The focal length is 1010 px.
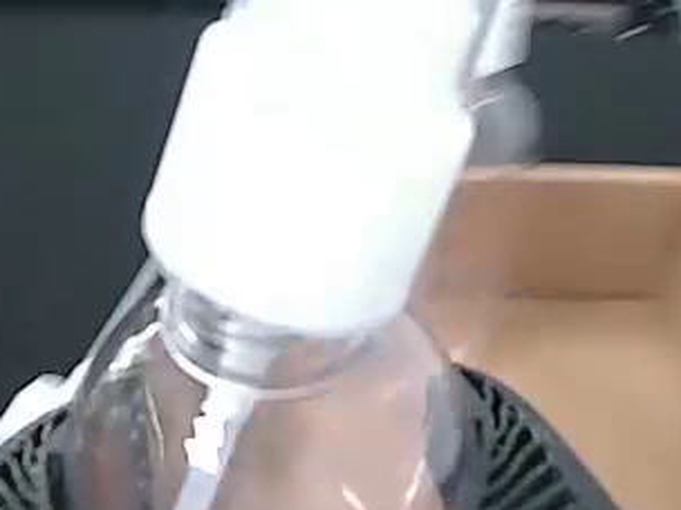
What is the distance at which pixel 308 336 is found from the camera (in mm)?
94

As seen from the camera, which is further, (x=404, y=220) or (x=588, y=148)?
(x=588, y=148)

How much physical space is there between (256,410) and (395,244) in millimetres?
22

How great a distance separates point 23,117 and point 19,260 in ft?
0.277

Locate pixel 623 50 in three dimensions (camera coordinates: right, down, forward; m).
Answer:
(0.132, -0.096, 0.480)

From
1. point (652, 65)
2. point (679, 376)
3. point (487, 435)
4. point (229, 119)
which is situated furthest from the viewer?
point (652, 65)

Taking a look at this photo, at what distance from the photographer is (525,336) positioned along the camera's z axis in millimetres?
364

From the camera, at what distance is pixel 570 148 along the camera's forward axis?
0.426 metres

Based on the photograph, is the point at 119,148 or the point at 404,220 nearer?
the point at 404,220

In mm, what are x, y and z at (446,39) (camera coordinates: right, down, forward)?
(9, -18, 86)

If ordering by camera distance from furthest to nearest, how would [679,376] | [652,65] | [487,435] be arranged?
[652,65], [679,376], [487,435]

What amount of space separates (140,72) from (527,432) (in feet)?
1.195

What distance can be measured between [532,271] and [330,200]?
11.31 inches

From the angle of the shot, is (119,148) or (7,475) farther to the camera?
(119,148)

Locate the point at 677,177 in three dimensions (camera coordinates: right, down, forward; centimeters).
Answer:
(11.2, -2.6, 34.1)

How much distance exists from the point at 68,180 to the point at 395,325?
0.310 metres

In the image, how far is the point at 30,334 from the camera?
341 mm

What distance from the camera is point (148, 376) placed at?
104mm

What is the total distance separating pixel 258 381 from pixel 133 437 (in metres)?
0.016

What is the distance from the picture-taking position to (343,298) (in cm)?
9.1

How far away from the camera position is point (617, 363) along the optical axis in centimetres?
35.6

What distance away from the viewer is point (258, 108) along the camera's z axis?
0.086 meters

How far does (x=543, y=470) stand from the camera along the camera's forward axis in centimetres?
10.5
